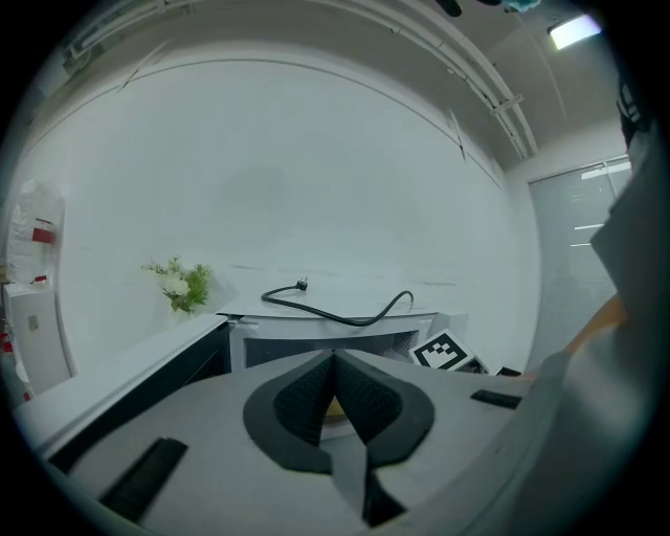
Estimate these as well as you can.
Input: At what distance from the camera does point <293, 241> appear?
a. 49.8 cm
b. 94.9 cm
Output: a
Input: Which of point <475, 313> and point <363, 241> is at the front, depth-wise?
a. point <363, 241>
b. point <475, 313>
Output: a
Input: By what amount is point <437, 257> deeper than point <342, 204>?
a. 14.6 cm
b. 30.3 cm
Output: a
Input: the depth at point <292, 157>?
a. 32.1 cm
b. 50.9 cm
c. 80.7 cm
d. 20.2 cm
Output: b
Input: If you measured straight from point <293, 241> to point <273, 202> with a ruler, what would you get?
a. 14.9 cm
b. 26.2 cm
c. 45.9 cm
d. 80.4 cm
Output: a
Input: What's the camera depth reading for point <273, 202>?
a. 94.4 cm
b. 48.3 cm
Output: b
